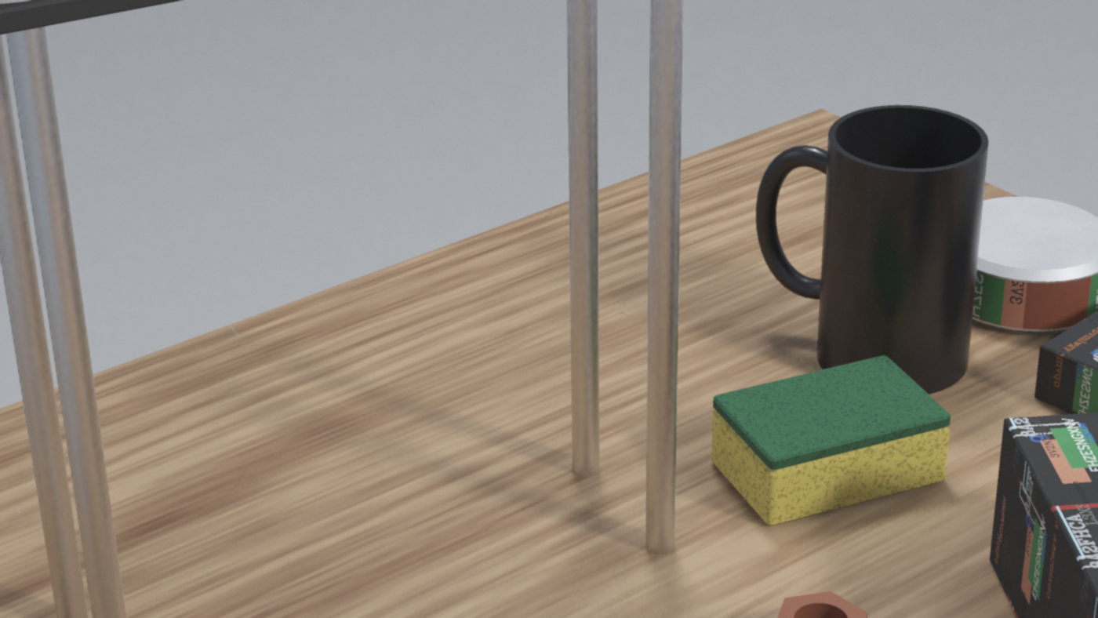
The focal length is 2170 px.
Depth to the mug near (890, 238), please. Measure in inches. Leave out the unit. 37
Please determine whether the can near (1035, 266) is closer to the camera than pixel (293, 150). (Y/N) Y
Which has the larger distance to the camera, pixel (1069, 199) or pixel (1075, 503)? pixel (1069, 199)
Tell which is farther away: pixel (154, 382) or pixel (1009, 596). pixel (154, 382)
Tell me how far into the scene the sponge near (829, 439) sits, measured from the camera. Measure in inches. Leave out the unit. 35
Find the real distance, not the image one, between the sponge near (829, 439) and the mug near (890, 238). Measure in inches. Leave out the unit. 4
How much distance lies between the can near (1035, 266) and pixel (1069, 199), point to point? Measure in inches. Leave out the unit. 86
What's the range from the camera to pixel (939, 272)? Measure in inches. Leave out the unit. 38
